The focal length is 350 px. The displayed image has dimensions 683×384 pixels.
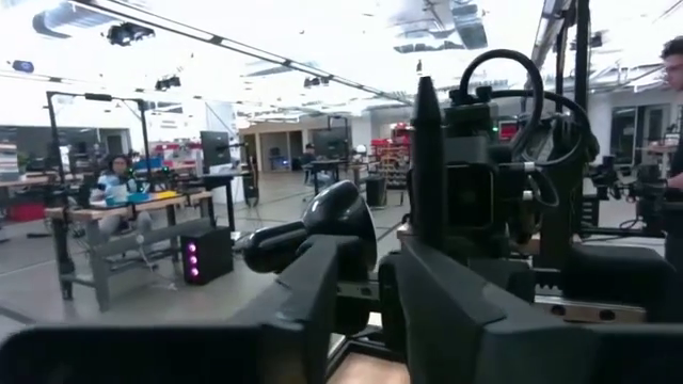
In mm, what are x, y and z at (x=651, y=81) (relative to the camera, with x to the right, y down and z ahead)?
(4402, -1624, 4889)

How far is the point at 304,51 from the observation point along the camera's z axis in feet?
17.14

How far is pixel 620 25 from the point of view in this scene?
4.82 metres

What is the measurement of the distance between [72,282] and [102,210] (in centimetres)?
84.7

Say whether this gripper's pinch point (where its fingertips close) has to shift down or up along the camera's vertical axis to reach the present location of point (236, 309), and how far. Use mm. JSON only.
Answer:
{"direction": "down", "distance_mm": 944}

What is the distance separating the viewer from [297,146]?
19.767 ft

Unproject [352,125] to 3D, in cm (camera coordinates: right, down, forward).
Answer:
(15.9, -125.1, 620.2)

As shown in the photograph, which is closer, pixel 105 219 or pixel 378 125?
pixel 105 219

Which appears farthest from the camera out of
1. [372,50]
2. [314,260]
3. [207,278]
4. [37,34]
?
[372,50]

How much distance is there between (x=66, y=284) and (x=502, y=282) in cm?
413.9

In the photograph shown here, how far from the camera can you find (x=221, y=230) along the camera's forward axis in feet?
11.88

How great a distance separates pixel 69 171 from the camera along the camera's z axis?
3.40 m

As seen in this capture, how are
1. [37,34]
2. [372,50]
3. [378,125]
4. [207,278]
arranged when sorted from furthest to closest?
[378,125] > [372,50] > [37,34] > [207,278]

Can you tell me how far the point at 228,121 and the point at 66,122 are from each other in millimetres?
2093

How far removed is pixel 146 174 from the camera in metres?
3.59

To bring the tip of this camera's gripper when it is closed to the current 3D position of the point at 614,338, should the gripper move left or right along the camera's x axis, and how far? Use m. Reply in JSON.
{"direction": "right", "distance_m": 0.018}

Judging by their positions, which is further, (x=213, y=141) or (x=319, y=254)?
(x=213, y=141)

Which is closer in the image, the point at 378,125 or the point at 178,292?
the point at 178,292

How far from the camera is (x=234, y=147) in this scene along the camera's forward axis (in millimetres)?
4675

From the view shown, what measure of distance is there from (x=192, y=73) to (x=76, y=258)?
125.39 inches

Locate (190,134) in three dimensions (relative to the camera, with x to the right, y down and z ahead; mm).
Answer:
(-2360, -927, 5298)

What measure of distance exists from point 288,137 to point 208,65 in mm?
1651

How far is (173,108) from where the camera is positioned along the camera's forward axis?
5180 mm

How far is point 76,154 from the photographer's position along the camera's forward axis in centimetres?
382.5

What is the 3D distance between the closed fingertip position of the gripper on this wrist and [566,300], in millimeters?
133

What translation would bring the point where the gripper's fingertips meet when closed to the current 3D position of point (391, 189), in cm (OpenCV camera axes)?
(88.1, -12.8, 641.6)

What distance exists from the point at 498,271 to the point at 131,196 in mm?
3685
